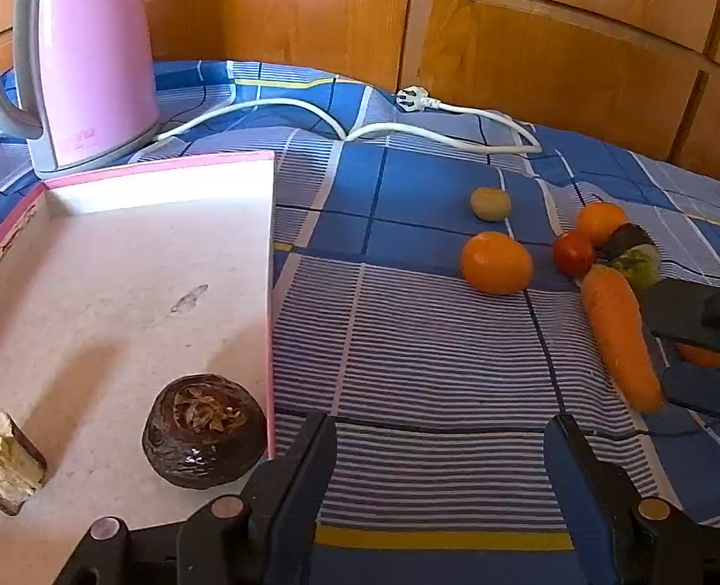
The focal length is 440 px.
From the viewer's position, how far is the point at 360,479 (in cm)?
14.4

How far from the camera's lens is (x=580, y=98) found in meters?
0.46

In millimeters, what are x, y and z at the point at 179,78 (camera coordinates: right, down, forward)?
(-231, -258, 460)

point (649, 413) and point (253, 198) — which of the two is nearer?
point (649, 413)

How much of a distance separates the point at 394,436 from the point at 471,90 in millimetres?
450

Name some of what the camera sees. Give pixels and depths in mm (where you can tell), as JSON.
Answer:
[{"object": "long orange carrot", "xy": [621, 338], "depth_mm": 182}, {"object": "pink-rimmed white tray", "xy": [86, 309], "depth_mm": 199}, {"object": "pink electric kettle", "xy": [80, 37]}, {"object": "blue checked cloth", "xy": [444, 350], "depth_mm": 195}]

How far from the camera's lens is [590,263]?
0.788 feet

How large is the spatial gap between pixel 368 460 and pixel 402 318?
0.264 feet

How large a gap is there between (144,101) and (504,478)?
0.41 m

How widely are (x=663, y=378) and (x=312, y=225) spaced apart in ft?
0.70

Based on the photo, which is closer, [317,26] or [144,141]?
[144,141]

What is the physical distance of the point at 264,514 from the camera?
7.4 cm

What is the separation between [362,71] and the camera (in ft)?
1.56

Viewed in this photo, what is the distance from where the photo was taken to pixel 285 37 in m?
0.45

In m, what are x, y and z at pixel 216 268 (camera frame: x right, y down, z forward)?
(-0.078, -0.013, 0.226)

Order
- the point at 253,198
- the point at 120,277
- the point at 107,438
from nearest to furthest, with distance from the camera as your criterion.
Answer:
the point at 107,438 → the point at 120,277 → the point at 253,198

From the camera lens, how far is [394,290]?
0.23 meters

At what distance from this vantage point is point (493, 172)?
0.34 metres
